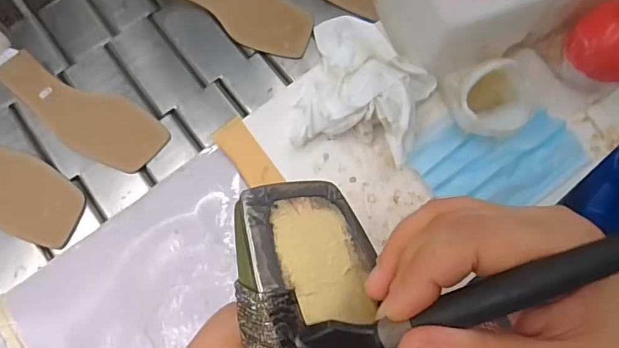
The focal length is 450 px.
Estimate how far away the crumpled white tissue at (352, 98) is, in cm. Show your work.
Edges: (339, 16), (305, 145)
Real span: about 12.9 cm
Span in pixels = sqrt((339 - 305)^2 + (145 - 16)^2) = 133 px
Distance = focal length * real span / span in pixels = 450 * 12.9 / 133 = 43.6 cm
